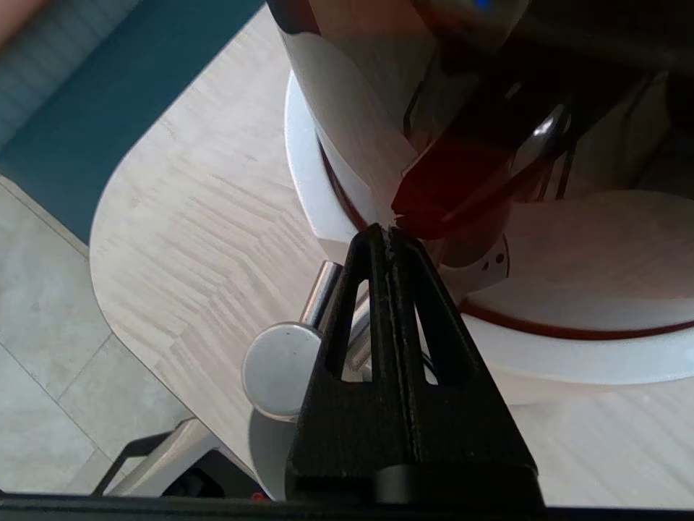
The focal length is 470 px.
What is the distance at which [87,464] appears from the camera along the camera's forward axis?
1227 millimetres

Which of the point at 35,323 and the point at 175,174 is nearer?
the point at 175,174

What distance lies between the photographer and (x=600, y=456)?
0.327 meters

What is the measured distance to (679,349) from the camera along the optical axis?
0.425 ft

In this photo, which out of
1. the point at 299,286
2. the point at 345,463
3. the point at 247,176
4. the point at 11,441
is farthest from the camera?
the point at 11,441

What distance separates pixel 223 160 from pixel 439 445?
0.443m

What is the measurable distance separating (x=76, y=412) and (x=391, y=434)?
148.6cm

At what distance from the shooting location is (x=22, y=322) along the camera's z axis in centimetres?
141.9

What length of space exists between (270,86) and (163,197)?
0.160 m

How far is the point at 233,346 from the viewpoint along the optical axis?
1.316 ft

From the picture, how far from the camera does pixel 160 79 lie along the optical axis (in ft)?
3.062

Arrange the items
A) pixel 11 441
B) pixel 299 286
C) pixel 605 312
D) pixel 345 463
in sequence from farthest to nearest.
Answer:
pixel 11 441 > pixel 299 286 > pixel 605 312 > pixel 345 463

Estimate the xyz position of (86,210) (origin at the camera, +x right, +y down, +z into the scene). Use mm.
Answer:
(-487, -92, 862)

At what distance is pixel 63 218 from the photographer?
872 mm

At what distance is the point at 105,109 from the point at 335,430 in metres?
1.046

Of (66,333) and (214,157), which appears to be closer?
(214,157)

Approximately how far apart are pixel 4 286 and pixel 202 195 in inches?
55.38

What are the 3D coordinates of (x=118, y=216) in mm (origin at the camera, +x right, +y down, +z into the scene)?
(-232, -44, 469)

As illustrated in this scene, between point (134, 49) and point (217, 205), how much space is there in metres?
0.733

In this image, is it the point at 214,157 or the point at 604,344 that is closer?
the point at 604,344

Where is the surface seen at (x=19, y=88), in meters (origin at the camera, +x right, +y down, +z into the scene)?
(-0.669, -0.351, 0.940)

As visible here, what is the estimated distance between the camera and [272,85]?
48.8cm

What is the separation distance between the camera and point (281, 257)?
422mm
